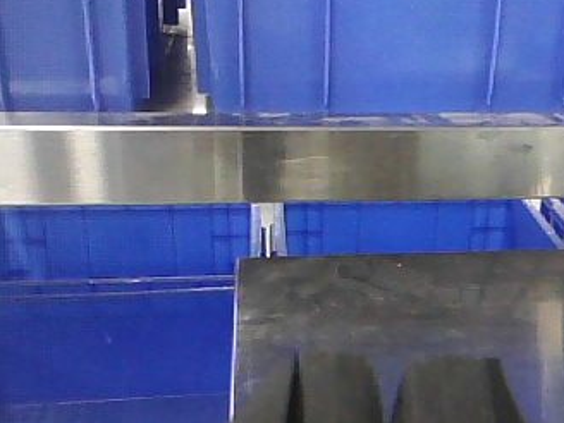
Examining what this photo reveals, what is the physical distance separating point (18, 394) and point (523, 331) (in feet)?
2.639

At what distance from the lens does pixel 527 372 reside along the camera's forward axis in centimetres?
50.4

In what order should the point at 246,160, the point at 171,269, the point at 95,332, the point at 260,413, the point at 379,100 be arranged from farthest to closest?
the point at 171,269 > the point at 95,332 > the point at 379,100 > the point at 246,160 > the point at 260,413

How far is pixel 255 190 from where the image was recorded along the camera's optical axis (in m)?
0.625

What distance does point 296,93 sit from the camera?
664 millimetres

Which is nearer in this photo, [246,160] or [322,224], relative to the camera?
[246,160]

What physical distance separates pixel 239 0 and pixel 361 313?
0.819ft

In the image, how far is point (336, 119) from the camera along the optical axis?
647 millimetres

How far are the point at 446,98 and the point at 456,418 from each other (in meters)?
0.600

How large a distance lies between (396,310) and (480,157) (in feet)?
0.455

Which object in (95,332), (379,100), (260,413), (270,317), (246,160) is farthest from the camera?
(95,332)

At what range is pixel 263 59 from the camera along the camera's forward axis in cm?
65.4

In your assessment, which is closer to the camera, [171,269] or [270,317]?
[270,317]

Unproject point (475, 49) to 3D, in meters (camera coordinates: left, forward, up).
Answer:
(-0.153, 0.661, 0.129)

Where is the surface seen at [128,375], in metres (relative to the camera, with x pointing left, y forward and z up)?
(0.204, 1.151, -0.220)

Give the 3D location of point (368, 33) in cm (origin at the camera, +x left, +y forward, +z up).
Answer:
(-6.7, 65.2, 13.7)

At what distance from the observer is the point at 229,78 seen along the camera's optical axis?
2.158 ft

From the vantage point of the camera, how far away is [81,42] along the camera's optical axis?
0.629 meters

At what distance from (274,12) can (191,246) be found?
848 mm

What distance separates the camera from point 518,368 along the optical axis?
0.505m

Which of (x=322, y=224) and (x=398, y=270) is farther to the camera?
(x=322, y=224)

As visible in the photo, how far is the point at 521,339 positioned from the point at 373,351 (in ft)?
0.325

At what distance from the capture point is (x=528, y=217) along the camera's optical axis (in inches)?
56.84
